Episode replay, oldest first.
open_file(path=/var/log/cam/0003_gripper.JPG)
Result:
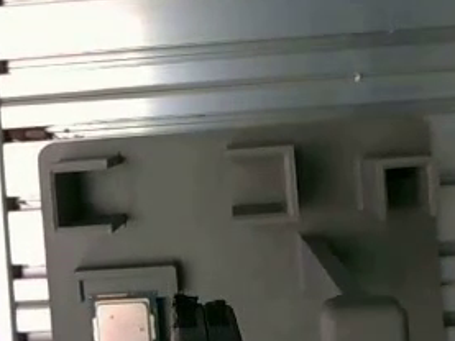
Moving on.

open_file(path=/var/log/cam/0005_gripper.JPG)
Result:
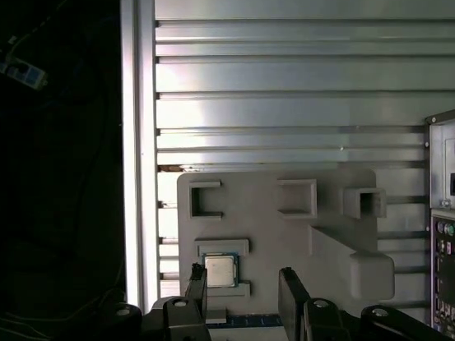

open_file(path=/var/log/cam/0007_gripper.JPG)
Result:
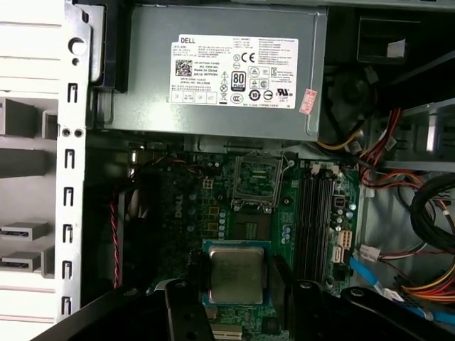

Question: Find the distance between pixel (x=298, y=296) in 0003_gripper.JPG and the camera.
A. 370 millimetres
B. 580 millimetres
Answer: A

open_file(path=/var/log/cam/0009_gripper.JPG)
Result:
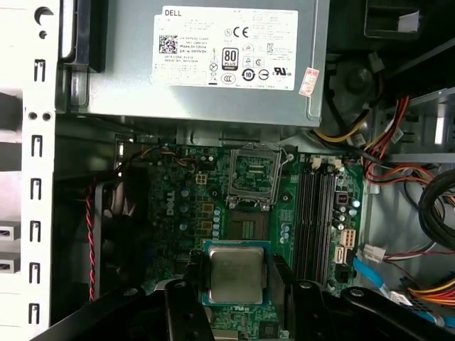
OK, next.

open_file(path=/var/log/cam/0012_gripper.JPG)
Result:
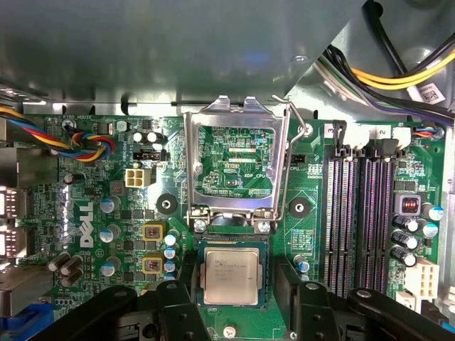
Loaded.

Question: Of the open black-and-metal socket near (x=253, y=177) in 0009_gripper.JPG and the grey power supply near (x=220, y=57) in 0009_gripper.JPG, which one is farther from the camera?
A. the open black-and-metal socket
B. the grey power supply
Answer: A

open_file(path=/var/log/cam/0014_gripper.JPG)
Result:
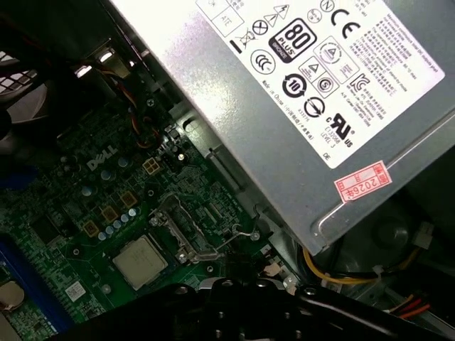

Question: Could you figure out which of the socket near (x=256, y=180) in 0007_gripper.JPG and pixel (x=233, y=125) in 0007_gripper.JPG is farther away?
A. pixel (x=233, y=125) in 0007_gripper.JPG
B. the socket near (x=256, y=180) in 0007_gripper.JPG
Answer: B

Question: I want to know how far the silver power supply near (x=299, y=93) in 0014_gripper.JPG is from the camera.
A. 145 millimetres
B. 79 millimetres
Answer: B

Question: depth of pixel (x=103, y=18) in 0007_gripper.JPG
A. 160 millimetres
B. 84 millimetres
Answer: A

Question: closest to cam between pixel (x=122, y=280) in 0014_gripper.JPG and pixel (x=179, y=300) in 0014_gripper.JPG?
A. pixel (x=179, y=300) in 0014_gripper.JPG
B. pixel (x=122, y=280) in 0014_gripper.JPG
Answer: A

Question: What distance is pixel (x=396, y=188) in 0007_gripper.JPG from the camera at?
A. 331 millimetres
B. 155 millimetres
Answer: A

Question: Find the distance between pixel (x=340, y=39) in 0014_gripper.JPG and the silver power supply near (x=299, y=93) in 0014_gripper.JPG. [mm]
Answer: 20 millimetres

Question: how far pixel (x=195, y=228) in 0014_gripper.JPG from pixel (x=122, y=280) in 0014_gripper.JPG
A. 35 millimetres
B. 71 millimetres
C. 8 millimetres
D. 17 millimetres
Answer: B

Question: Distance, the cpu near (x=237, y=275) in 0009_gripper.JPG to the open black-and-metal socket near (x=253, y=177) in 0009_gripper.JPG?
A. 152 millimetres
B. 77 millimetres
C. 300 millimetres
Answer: A

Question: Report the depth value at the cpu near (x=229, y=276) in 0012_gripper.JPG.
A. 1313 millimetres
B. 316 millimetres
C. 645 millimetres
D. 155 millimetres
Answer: D

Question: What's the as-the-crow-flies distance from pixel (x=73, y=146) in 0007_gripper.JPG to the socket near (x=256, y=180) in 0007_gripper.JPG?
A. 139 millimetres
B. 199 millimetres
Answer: B

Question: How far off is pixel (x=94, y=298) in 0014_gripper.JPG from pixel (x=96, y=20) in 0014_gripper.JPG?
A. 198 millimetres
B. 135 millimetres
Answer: A

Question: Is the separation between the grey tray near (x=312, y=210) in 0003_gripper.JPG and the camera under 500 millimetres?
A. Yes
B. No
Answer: A

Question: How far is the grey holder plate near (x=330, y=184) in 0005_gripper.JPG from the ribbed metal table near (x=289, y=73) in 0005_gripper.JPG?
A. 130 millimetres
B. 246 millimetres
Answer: A

